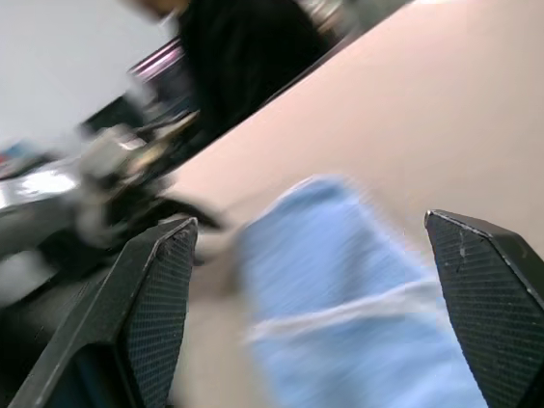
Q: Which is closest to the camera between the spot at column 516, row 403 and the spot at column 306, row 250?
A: The spot at column 516, row 403
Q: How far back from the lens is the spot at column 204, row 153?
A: Approx. 73.3 cm
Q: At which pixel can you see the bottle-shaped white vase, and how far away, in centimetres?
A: The camera can't see the bottle-shaped white vase from here.
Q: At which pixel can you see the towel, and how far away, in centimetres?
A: column 348, row 320, 21.2 cm
